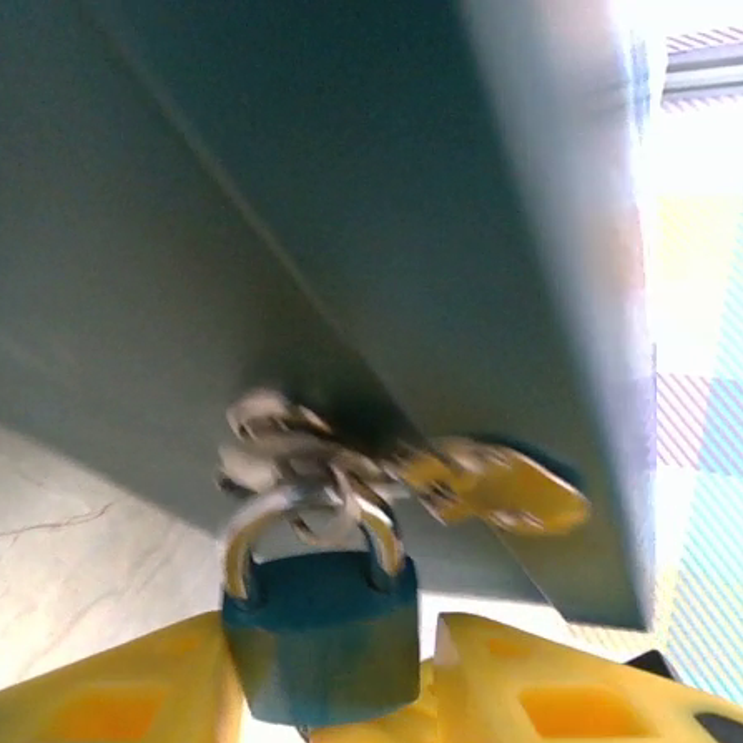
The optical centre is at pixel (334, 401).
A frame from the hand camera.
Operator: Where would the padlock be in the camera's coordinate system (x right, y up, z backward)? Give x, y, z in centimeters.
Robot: (-0.2, -2.8, -7.9)
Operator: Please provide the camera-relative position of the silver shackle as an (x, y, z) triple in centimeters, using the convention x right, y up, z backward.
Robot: (-0.5, -1.1, -7.3)
